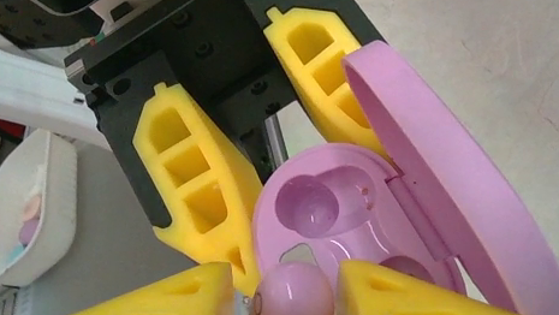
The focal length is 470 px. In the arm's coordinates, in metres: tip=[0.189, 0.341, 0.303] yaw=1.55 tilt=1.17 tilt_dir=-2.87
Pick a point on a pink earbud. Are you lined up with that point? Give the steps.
Pink earbud: at (291, 310)
Where the gripper would land if lowered vertically: (284, 286)
Offset right in the image ≈ 0.006 m
Offset up in the image ≈ -0.007 m
Image right, in the arm's axes = (cos(yaw), sin(yaw)) = (cos(1.55), sin(1.55)) = (0.021, 1.000)
Image up, in the arm's axes = (-sin(yaw), cos(yaw)) = (-1.000, 0.021)
Move = offset right × image right + offset up × image up = 0.006 × (0.021, 1.000) + (-0.007) × (-1.000, 0.021) = (0.007, 0.006) m
Target = tip + move = (0.189, 0.341) + (0.007, 0.006) = (0.196, 0.347) m
Distance to move = √(0.007² + 0.006²) = 0.009 m
Lined up (within 0.02 m)? 0.009 < 0.02, so yes
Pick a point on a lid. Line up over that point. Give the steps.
Lid: at (487, 227)
Where the gripper would land if lowered vertically: (284, 286)
Offset right in the image ≈ 0.041 m
Offset up in the image ≈ 0.000 m
Image right, in the arm's axes = (cos(yaw), sin(yaw)) = (cos(1.55), sin(1.55)) = (0.021, 1.000)
Image up, in the arm's axes = (-sin(yaw), cos(yaw)) = (-1.000, 0.021)
Move = offset right × image right + offset up × image up = 0.041 × (0.021, 1.000) + 0.000 × (-1.000, 0.021) = (0.001, 0.041) m
Target = tip + move = (0.189, 0.341) + (0.001, 0.041) = (0.190, 0.382) m
Distance to move = √(0.001² + 0.041²) = 0.041 m
Lined up to begin with (within 0.02 m)? 0.041 ≥ 0.02, so no
